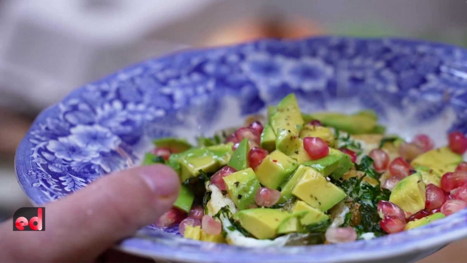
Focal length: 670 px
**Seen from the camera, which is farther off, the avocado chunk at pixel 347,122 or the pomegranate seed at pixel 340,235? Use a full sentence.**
Between the avocado chunk at pixel 347,122 and the pomegranate seed at pixel 340,235, the greater distance from the camera belongs to the avocado chunk.

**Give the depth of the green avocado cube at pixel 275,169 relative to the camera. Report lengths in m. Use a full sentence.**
Relative to the camera, the green avocado cube at pixel 275,169 sits at a depth of 0.25 m.

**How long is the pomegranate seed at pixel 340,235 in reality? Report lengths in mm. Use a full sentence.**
Taking its longest dimension, the pomegranate seed at pixel 340,235 measures about 11 mm.

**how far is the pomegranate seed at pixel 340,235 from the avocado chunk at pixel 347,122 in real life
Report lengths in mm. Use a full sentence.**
The Euclidean distance from the avocado chunk at pixel 347,122 to the pomegranate seed at pixel 340,235 measures 110 mm.

